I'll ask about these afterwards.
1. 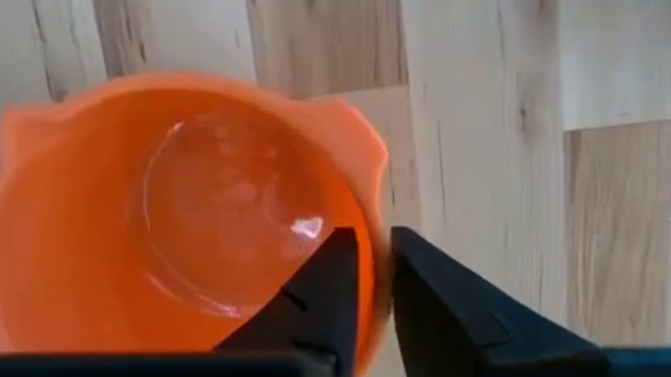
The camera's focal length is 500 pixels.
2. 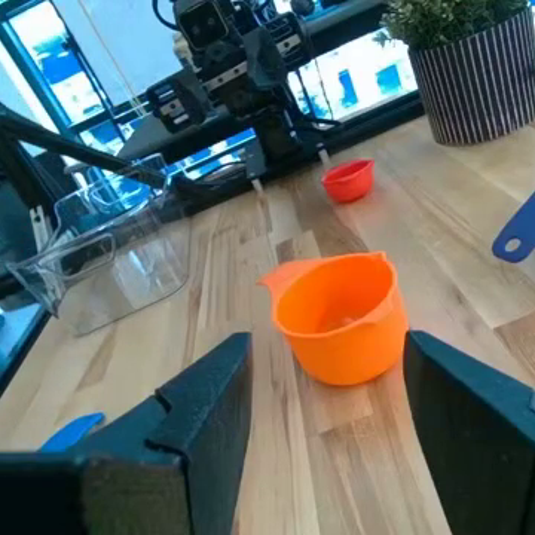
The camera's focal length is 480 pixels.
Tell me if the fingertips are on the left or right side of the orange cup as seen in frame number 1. right
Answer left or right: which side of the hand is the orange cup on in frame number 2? right
